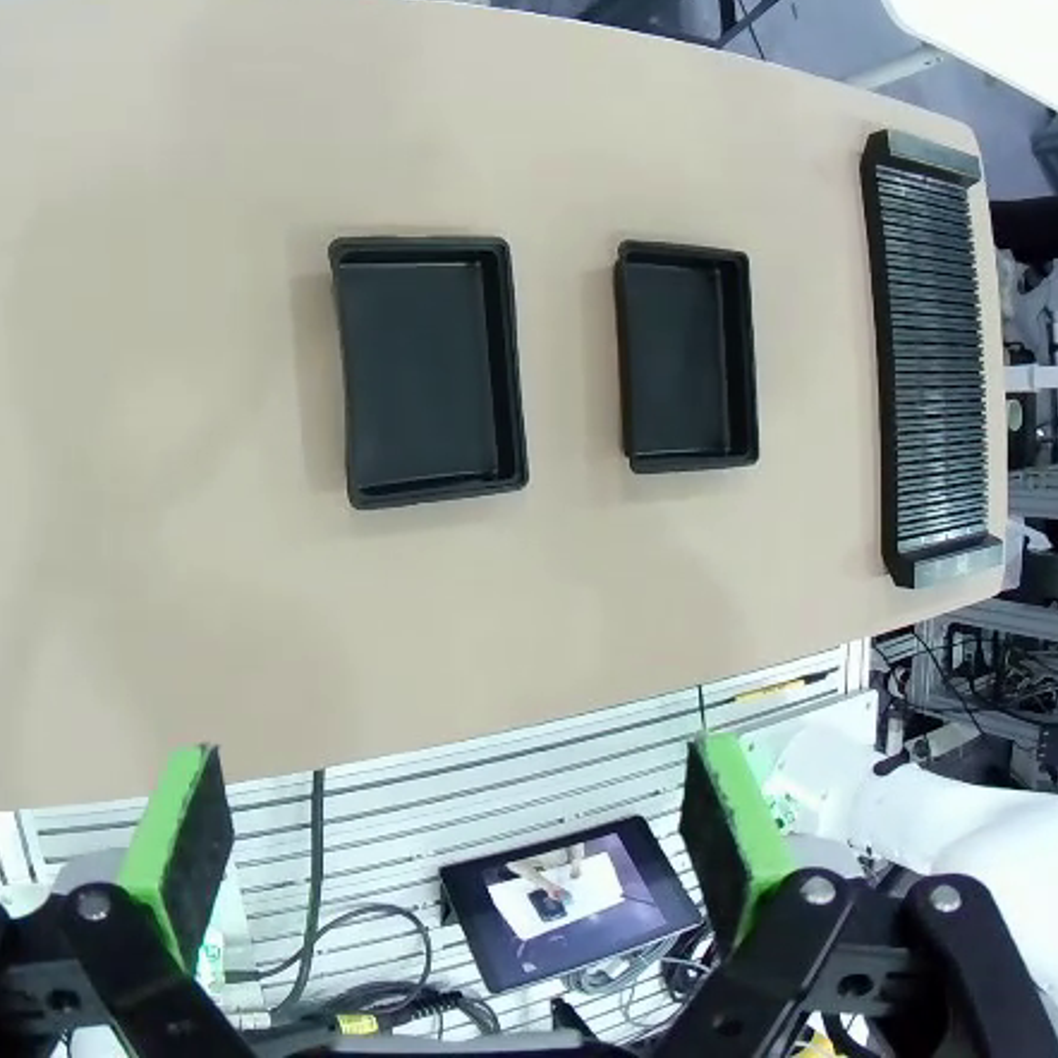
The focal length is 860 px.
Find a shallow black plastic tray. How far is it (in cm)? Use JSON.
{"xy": [424, 302], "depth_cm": 63.1}
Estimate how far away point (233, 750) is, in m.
0.60
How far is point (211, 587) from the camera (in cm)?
58.8
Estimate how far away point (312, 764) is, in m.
0.62
